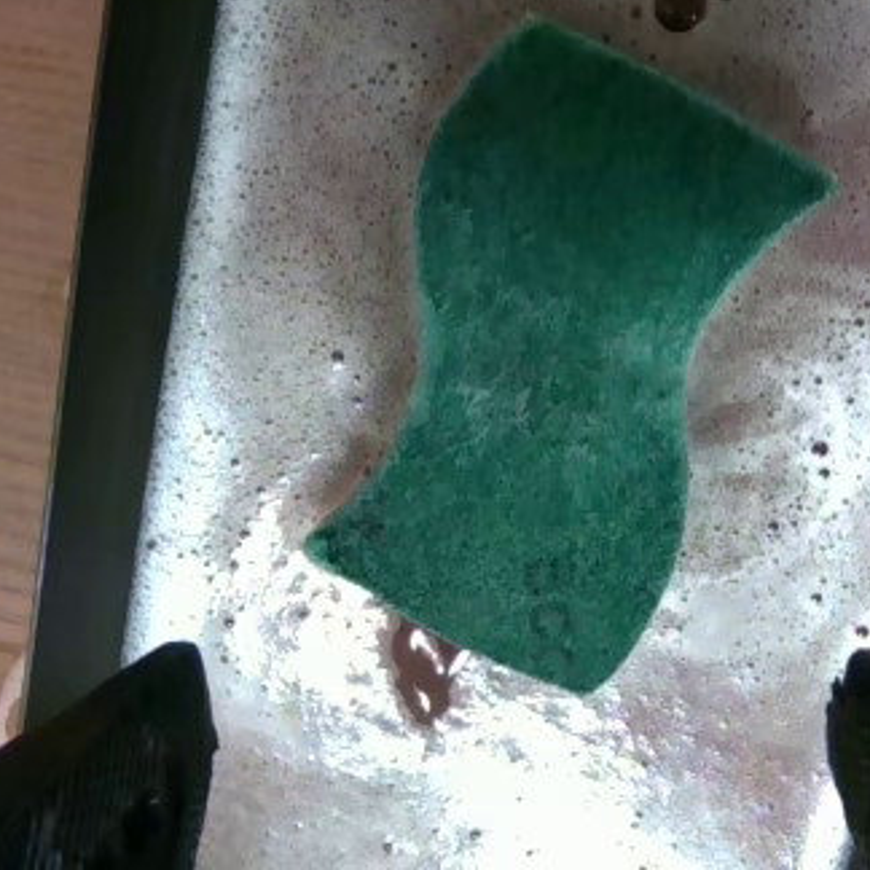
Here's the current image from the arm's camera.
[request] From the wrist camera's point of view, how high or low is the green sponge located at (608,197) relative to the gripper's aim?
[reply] 3.4 cm up
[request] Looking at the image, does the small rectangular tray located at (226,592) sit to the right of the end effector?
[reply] no
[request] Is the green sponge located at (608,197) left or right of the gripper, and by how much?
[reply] 1.6 cm to the right
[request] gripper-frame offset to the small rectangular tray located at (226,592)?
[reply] 6.6 cm to the left, 5.5 cm down, 8.4 cm forward
